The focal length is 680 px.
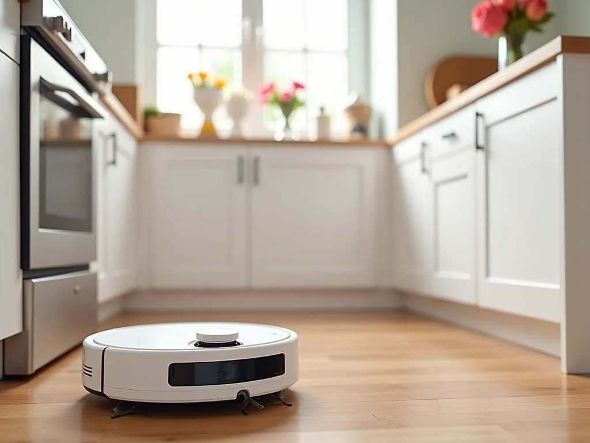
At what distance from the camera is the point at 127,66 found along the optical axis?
3.34 meters

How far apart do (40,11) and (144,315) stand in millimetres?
1703

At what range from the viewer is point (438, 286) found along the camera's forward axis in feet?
8.40

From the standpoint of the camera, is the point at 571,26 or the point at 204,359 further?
the point at 571,26

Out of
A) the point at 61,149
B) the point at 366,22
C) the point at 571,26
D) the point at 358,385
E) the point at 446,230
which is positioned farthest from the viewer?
the point at 366,22

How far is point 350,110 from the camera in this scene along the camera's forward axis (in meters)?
3.42

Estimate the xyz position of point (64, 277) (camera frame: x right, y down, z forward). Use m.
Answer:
(-0.59, 0.14, 1.73)

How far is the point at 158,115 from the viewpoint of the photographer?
3.32 metres

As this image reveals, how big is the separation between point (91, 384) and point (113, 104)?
4.46 feet

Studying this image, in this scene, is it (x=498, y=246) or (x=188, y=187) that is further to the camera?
(x=188, y=187)

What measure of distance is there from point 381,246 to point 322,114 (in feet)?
2.44

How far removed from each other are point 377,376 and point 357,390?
165mm

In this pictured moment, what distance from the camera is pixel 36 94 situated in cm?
155

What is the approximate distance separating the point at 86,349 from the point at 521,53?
1.84m

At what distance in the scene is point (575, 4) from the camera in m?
3.01

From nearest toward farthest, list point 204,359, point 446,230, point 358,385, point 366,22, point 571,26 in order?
point 204,359, point 358,385, point 446,230, point 571,26, point 366,22

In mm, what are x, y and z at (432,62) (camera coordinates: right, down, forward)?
(666, -769, 3281)

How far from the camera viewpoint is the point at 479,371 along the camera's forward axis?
1630mm

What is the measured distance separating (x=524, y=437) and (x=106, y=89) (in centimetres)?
163

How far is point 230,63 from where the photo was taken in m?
3.68

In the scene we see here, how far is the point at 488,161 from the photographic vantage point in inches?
82.8

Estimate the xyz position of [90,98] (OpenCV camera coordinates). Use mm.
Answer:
(-605, -365, 2014)

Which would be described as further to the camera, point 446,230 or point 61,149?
point 446,230
